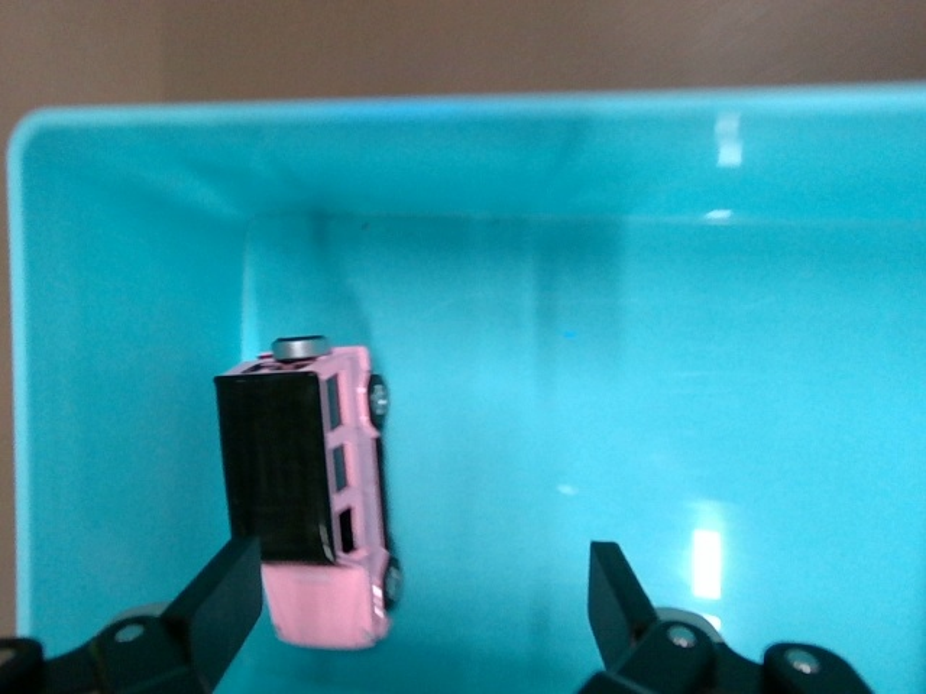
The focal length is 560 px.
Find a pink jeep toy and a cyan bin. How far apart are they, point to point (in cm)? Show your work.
Pink jeep toy: at (311, 492), depth ≈ 19.6 cm
Cyan bin: at (130, 174), depth ≈ 18.0 cm
Gap across the image ≈ 12.0 cm
Depth gap = 19.6 - 18.0 = 1.6 cm
Total distance = sqrt(gap across the image^2 + depth gap^2) = sqrt(12.0^2 + 1.6^2) = 12.1 cm
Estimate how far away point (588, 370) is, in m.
0.23
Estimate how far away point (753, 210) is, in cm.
20.2
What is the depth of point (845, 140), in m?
0.14
